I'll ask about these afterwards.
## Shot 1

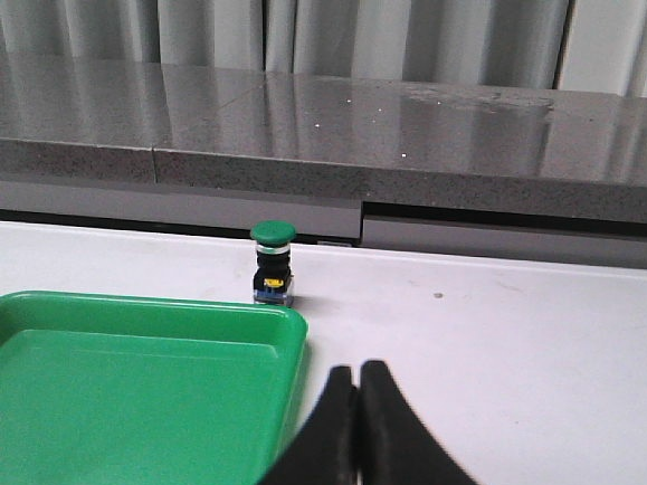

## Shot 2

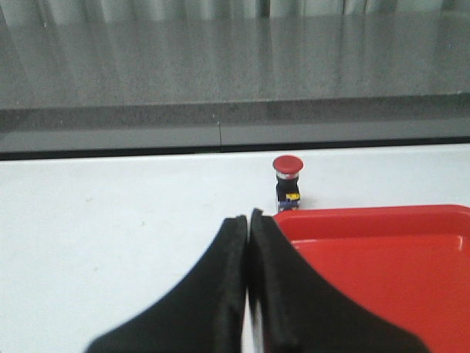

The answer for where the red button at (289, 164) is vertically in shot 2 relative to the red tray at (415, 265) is up.
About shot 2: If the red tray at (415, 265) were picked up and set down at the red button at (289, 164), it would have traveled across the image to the left.
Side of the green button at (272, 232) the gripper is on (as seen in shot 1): right
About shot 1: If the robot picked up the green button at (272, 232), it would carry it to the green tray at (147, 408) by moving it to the left in the frame.
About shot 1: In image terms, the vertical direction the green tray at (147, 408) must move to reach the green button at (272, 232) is up.
